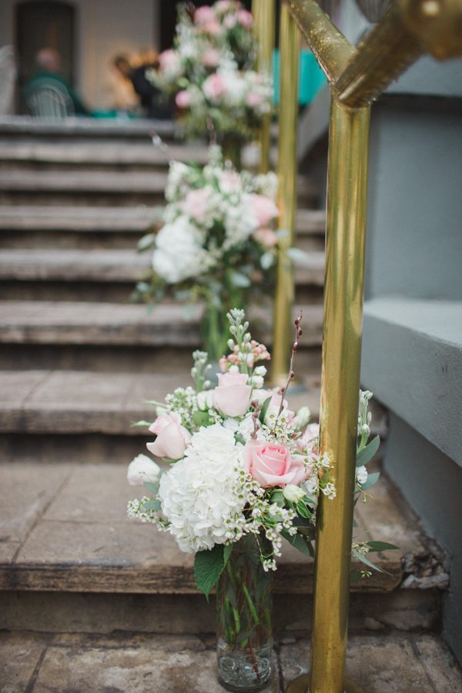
Prompt: Looking at this photo, what's the depth of the floral arrangement @ (239, 463)? Reply in plain English.
Response: The depth is 1.25m.

Prompt: What is the distance between the camera and the green leaf @ (209, 568)? Reply in plain English.
Response: The green leaf @ (209, 568) sits about 1.28m away.

Prompt: How far is the pink rose bud @ (272, 464) from where the picture was taken? Reply in plain English.
Response: I'd estimate 1.24m.

Prompt: Compare the point at (336, 452) with the point at (27, 529): which one is closer to the camera? Reply in plain English.
Response: The point at (336, 452) is closest.

Prompt: The green leaf @ (209, 568) to the pink rose bud @ (272, 464), how far? Reply in plain English.
Response: I get 0.18m.

Prompt: How far is the point at (336, 452) away from the floral arrangement @ (239, 463)? Reply in plain English.
Response: Around 0.14m.

Prompt: what depth is the point at (56, 562) at
Reply in plain English.
Response: Depth: 1.53m.

Prompt: Find the depth of the point at (257, 586). Reply in plain English.
Response: Around 1.35m.

